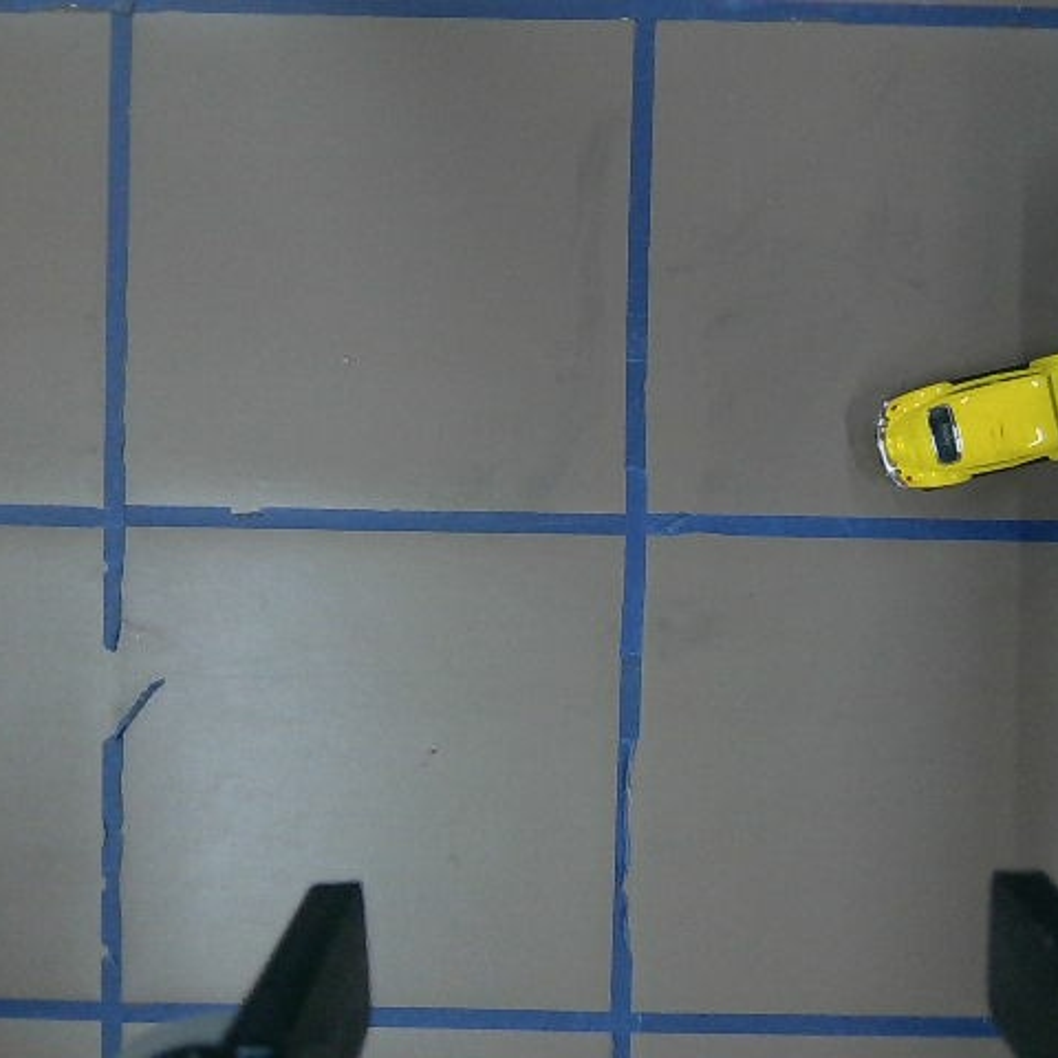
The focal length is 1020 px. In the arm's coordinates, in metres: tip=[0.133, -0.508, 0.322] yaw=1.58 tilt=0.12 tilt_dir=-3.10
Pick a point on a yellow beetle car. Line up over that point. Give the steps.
Yellow beetle car: pixel (1054, 406)
Spot straight below the gripper: (627, 667)
Gap right in the image ≈ 0.189 m
Gap up in the image ≈ 0.115 m
Image right, in the arm's axes = (cos(yaw), sin(yaw)) = (cos(1.58), sin(1.58)) = (-0.009, 1.000)
Image up, in the arm's axes = (-sin(yaw), cos(yaw)) = (-1.000, -0.009)
Move = gap right * image right + gap up * image up = 0.189 * (-0.009, 1.000) + 0.115 * (-1.000, -0.009) = (-0.117, 0.188) m
New position = tip + move = (0.133, -0.508) + (-0.117, 0.188) = (0.016, -0.320) m
Distance to move = sqrt((-0.117)^2 + 0.188^2) = 0.221 m
Lined up before the move (within 0.02 m)? 0.221 >= 0.02, so no
